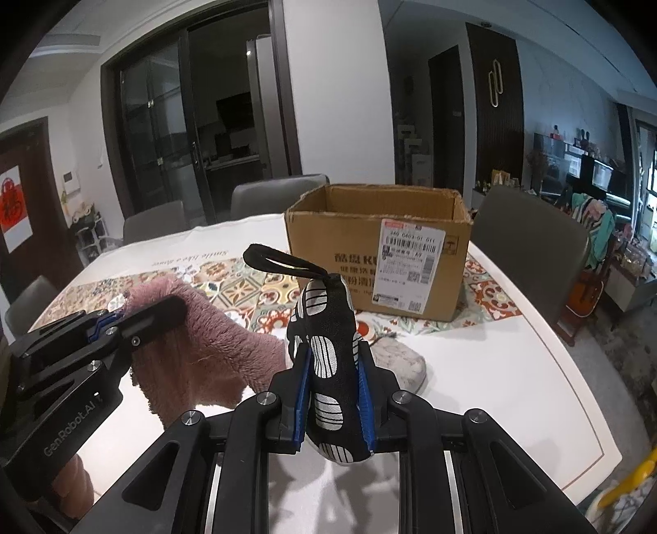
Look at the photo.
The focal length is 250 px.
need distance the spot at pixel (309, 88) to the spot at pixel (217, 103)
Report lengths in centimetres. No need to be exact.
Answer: ~261 centimetres
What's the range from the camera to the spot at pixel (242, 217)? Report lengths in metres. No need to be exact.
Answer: ~0.84 metres
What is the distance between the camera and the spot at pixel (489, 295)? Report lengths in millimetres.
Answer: ~364 millimetres
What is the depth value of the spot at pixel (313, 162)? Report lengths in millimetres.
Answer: ~1445 millimetres
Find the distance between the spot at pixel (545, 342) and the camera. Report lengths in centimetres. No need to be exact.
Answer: ~26 centimetres
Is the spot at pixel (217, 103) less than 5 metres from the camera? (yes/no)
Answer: yes
